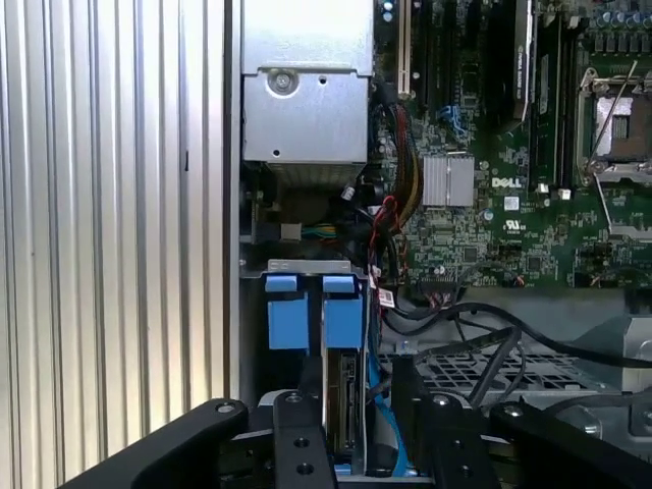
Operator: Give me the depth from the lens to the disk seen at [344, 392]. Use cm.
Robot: It's about 22.4 centimetres away.
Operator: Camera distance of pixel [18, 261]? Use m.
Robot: 0.354 metres, roughly.
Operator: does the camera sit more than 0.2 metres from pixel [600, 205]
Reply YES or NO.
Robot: YES.
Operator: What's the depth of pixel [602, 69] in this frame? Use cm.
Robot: Roughly 35.0 centimetres from the viewpoint.
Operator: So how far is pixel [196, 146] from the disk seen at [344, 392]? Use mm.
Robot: About 254 millimetres apart.
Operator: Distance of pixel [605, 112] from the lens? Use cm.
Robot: Somewhere near 35.1 centimetres.
